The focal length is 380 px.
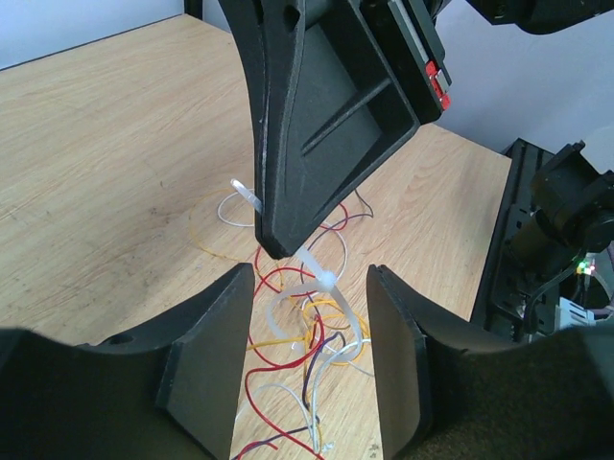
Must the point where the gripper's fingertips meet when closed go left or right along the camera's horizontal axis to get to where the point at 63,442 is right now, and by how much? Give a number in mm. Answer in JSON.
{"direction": "left", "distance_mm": 21}

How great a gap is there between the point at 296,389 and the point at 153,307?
149mm

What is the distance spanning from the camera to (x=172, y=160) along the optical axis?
476 millimetres

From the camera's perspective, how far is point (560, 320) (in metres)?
0.417

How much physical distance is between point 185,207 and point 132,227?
0.200ft

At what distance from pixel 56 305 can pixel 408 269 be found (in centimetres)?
35.2

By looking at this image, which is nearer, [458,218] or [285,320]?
[285,320]

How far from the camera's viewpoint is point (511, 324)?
15.99 inches

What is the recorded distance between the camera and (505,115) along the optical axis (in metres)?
0.672

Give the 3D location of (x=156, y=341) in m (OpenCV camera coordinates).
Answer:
(-0.029, 0.021, 0.071)

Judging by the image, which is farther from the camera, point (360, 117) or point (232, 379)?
point (360, 117)

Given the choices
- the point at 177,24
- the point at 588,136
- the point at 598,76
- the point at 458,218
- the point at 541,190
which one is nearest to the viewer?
the point at 541,190

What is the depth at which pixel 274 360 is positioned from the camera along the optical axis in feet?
1.086

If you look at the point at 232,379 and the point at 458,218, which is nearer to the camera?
the point at 232,379

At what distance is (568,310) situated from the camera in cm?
43.1

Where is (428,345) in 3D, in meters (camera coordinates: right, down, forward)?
(0.022, 0.021, 0.069)

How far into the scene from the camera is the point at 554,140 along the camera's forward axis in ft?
2.165

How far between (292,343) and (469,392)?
30.6cm

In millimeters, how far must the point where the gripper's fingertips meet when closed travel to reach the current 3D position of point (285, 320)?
221

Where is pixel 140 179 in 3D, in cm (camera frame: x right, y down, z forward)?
(-19.7, -6.1, 44.2)

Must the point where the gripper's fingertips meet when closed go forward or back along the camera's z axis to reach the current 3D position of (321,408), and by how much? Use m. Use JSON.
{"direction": "forward", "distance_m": 0.162}

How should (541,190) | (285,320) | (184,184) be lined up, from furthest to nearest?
(184,184)
(541,190)
(285,320)

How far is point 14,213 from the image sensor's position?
1.240 feet

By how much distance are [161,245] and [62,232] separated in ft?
0.319

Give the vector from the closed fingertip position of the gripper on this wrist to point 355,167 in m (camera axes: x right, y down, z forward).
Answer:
(0.026, -0.044, 0.003)

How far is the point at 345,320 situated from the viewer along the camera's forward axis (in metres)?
0.372
